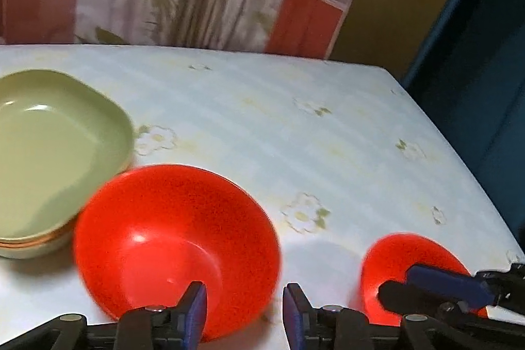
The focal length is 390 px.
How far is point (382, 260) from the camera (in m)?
0.26
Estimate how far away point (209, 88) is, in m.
0.42
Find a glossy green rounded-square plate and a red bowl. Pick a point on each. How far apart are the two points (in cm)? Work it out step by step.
Glossy green rounded-square plate: at (16, 159), depth ~ 26.4 cm
Red bowl: at (159, 229), depth ~ 25.8 cm
Offset in the image plane ~ 13.1 cm
Depth offset = 26.4 - 25.8 = 0.6 cm
Total distance = sqrt(offset in the image plane**2 + depth offset**2) = sqrt(13.1**2 + 0.6**2) = 13.1 cm
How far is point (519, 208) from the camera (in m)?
0.41
